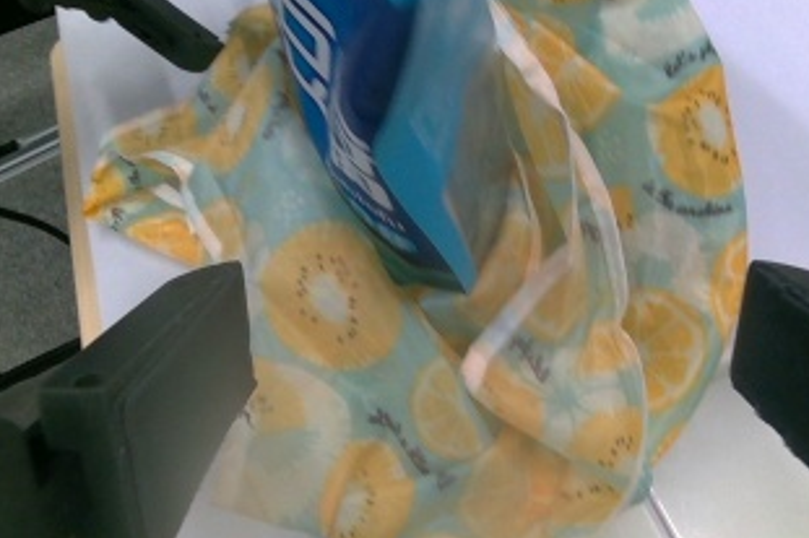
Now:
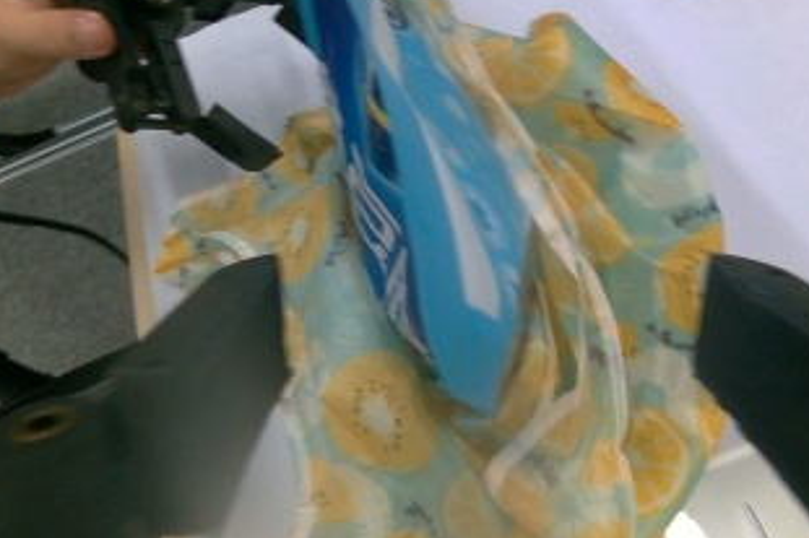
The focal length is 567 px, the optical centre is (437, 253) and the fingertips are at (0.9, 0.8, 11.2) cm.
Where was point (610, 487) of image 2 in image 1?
[613, 372]
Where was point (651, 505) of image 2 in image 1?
[663, 398]
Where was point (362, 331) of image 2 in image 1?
[306, 200]
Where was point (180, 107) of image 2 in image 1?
out of view
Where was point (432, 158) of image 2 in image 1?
out of view
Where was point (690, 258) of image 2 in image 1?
[689, 99]
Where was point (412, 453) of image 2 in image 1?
[371, 340]
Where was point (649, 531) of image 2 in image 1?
[662, 428]
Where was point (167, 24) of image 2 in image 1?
out of view
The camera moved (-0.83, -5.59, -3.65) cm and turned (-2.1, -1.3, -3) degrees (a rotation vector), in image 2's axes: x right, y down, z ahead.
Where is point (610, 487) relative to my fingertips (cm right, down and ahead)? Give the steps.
Same point in image 1: (613, 372)
Lens distortion: small
Without the rotation = (613, 372) rotated by (2.1, 1.3, 3) degrees = (620, 361)
Shift in y = 361 - 487 = -126 px
Pixels from centre = 361 - 253 = 108 px
Depth = (focal length * move down - pixels from centre * move ahead) / shift = (567 * (-5.59) - 108 * (-3.65)) / (-126) = (-3169.53 - (-394.2)) / (-126) = -2775.33 / (-126) = 22.0 cm
Right of the camera = (x - centre x) * depth / focal length = (610 - 437) * 22.0 / 567 = 6.7 cm
Down from the camera = (y - centre y) * depth / focal length = (487 - 253) * 22.0 / 567 = 9.1 cm
Offset = (right, down, depth) - fingertips = (6.7, 9.1, 22.0) - (0.9, 0.8, 11.2) = (5.8, 8.3, 10.8) cm
Would the fingertips close on that exact spot? no
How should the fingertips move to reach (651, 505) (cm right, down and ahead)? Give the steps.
Same point in image 1: (663, 398)
Lens distortion: small
Without the rotation = (663, 398) rotated by (2.1, 1.3, 3) degrees = (669, 389)
Shift in y = 389 - 505 = -116 px
Pixels from centre = 389 - 253 = 136 px
Depth = (focal length * move down - pixels from centre * move ahead) / shift = (567 * (-5.59) - 136 * (-3.65)) / (-116) = (-3169.53 - (-496.4)) / (-116) = -2673.13 / (-116) = 23.0 cm
Right of the camera: about 8.8 cm
Down from the camera: about 10.4 cm
Offset = (right, down, depth) - fingertips = (8.8, 10.4, 23.0) - (0.9, 0.8, 11.2) = (7.9, 9.6, 11.8) cm
Would the fingertips close on that exact spot? no
